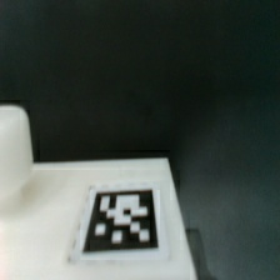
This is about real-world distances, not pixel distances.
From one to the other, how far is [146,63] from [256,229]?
0.077 m

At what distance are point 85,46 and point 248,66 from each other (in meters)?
0.075

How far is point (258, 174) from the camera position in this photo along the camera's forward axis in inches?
3.99

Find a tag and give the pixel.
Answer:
(125, 223)

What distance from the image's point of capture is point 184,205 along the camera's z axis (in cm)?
10.1

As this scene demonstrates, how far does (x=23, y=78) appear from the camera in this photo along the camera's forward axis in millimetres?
88

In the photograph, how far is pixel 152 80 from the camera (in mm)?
91

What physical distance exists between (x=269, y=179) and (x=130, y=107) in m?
0.075

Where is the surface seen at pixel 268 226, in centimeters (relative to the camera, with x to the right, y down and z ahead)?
(6.8, 2.7, 10.7)

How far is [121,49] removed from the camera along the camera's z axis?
0.289 feet

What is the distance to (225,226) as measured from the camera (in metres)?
0.105

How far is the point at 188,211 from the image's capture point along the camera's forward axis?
10.2 centimetres

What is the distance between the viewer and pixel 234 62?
0.092 metres

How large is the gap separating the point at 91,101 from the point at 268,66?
0.273 feet

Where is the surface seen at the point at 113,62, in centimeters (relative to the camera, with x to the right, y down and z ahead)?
(-1.3, -1.9, 8.9)
